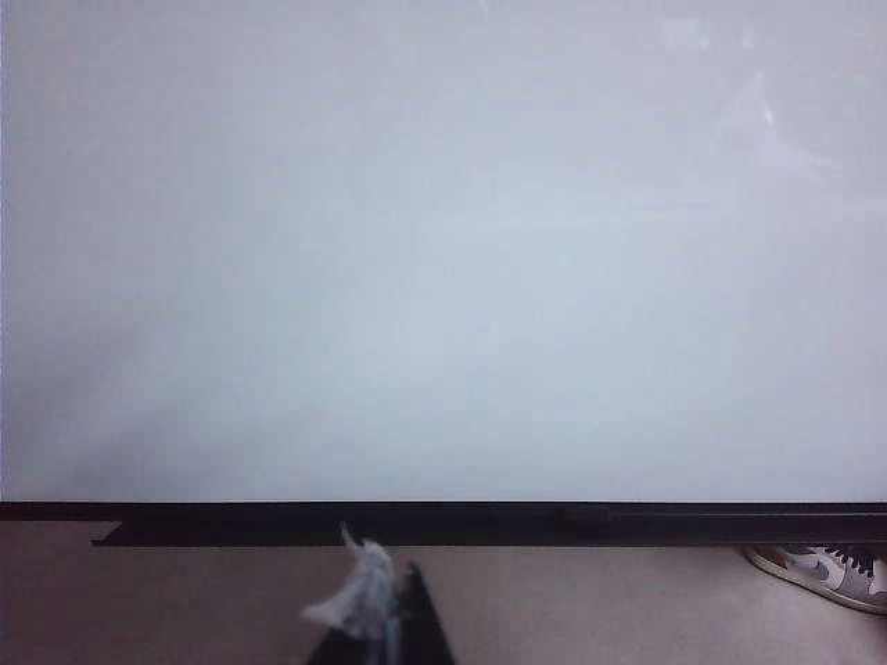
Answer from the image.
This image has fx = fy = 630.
The fingertips would draw level with the whiteboard at (x=377, y=250) after a forward move of 0.308 m.
For the fingers to line up with the whiteboard at (x=377, y=250), the hand should shift 0.043 m left.
